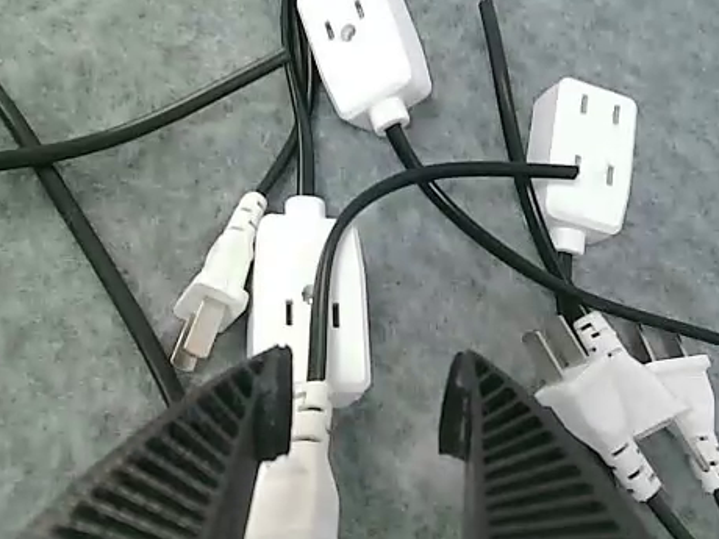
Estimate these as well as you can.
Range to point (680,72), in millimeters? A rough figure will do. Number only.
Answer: 283
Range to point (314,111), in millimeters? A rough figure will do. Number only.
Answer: 224
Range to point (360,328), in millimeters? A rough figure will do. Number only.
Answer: 180
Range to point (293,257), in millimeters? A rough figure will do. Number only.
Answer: 184
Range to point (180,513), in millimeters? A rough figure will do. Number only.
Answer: 89
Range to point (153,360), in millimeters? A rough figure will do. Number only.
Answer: 178
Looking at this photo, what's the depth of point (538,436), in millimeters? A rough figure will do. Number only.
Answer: 104
